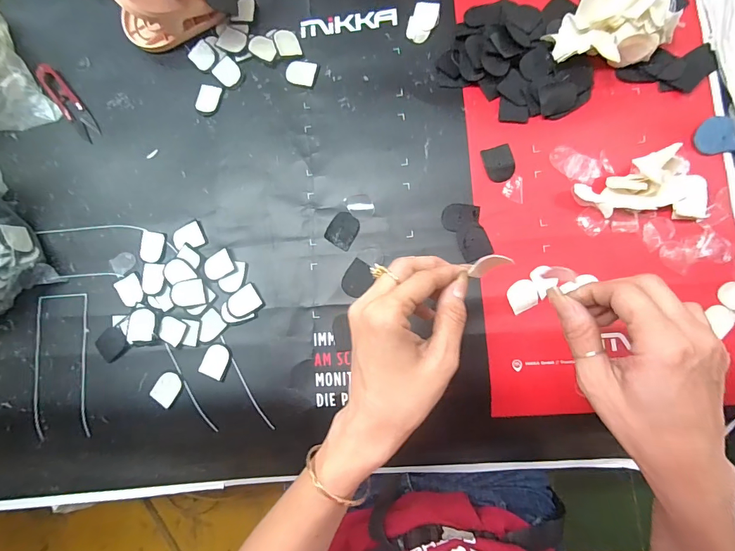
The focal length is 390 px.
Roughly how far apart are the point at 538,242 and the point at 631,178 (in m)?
0.096

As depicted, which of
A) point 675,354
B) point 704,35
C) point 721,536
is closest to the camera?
point 675,354

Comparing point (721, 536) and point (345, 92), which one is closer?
point (721, 536)

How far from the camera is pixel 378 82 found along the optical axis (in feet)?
1.265

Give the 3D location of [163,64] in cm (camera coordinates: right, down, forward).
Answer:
(-21.5, -22.2, 40.8)

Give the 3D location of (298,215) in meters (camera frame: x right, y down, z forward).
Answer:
(-0.068, -0.058, 0.379)

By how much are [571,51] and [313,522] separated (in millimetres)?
429

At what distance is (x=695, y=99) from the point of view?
0.355 metres

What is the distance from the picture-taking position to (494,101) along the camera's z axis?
36.8 centimetres

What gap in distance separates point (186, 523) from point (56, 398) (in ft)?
2.775

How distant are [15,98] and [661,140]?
2.100 feet

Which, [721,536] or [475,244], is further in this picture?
[475,244]

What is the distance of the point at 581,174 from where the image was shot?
1.168 feet

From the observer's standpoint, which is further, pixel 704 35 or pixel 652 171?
pixel 704 35

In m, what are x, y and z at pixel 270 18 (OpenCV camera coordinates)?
(-0.101, -0.267, 0.402)

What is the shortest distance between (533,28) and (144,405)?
51.5 cm

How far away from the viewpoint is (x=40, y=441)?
387 millimetres

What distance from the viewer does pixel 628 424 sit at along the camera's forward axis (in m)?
0.224

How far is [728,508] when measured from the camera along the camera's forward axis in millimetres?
228

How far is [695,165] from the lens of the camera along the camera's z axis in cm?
34.7

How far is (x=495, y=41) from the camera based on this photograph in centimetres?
35.5

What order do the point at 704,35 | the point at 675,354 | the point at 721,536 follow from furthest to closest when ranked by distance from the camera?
the point at 704,35 > the point at 721,536 > the point at 675,354

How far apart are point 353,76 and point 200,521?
3.656ft
